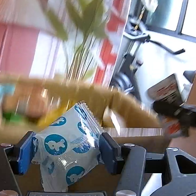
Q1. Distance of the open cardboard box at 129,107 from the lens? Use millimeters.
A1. 435

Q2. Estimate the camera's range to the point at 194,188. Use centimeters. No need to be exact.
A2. 6

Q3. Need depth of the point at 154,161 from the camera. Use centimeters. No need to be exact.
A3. 10

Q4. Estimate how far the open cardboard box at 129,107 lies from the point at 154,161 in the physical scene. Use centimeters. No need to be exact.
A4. 34

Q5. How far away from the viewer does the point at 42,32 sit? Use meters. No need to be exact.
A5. 0.56

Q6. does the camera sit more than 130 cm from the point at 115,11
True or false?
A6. false

